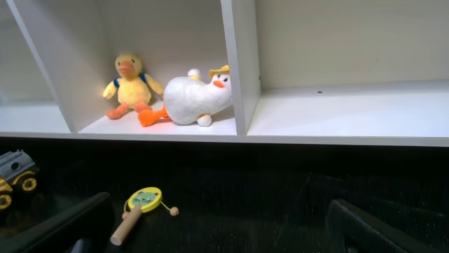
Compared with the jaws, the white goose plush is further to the left in the image.
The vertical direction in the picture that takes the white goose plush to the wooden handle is down.
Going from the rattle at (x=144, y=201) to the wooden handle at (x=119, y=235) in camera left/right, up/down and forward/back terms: 1 centimetre left, 3 centimetres down and 6 centimetres back.
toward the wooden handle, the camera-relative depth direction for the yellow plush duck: closer
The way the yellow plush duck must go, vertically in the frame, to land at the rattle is down.
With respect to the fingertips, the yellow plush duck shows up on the left side of the frame.
